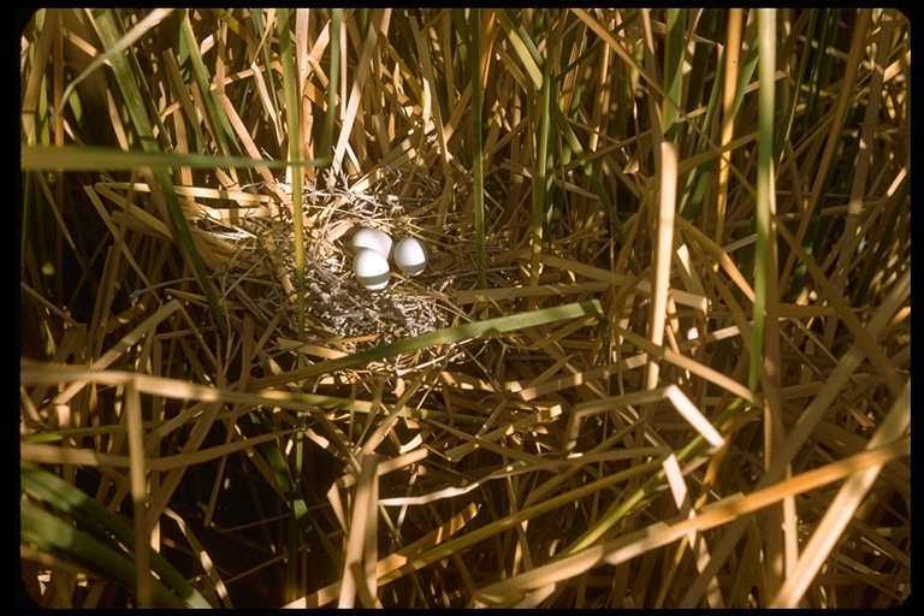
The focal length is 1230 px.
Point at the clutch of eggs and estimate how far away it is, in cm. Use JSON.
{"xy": [380, 254], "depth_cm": 107.9}
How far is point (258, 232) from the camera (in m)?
1.062
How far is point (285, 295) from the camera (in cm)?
102.5
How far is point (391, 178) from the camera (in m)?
1.123
